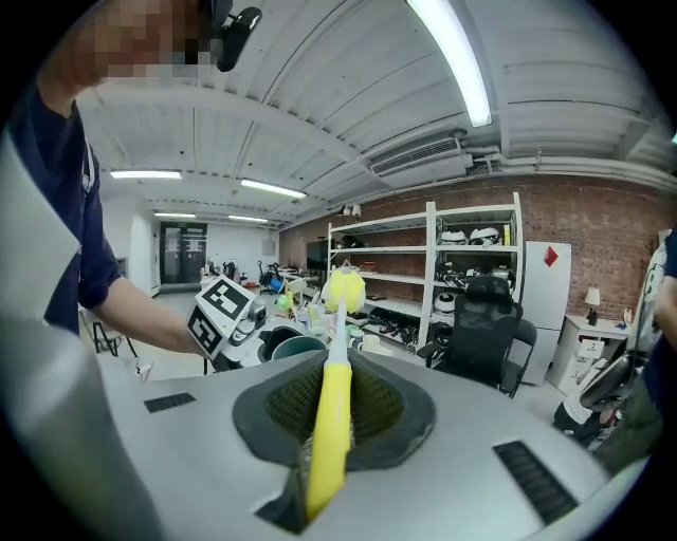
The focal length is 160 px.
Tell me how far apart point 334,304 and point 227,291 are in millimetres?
148

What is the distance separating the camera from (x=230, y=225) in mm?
5177

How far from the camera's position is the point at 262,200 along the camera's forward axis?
3775 millimetres

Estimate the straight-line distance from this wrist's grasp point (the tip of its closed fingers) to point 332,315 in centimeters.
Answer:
94.8

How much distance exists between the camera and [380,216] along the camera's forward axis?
2.933 metres

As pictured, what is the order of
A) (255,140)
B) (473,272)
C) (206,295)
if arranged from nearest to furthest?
(206,295)
(473,272)
(255,140)

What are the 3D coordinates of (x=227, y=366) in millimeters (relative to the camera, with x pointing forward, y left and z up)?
(163, 143, -124)

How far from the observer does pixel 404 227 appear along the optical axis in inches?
97.14

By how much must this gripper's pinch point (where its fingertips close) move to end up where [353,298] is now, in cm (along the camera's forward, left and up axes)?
(7.7, -2.4, 2.0)

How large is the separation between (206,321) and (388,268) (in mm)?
2843

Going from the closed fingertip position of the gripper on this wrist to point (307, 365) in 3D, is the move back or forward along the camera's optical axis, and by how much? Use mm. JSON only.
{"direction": "back", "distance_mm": 23}

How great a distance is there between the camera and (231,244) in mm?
5267

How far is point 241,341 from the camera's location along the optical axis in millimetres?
179

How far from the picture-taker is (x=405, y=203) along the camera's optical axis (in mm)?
2523

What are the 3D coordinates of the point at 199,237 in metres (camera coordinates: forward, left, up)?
(4.614, 5.033, 1.185)

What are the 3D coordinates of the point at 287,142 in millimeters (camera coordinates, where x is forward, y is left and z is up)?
(1754, 700, 1723)

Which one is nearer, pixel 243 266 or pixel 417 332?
pixel 417 332

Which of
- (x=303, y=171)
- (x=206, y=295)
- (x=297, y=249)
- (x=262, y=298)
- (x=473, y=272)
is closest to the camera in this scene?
(x=206, y=295)

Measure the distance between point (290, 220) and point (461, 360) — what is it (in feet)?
18.762

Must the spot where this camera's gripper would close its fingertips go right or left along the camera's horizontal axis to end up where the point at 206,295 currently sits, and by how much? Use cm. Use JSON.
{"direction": "left", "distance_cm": 15.7}

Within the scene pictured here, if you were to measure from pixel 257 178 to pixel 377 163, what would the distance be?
2.229m

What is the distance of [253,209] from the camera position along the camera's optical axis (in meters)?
4.477

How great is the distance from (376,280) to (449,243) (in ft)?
5.117

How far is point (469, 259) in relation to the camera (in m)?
1.792

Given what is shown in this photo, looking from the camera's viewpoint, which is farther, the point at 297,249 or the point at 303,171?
the point at 297,249

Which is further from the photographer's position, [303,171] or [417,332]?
[303,171]

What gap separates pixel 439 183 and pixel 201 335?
2.847 m
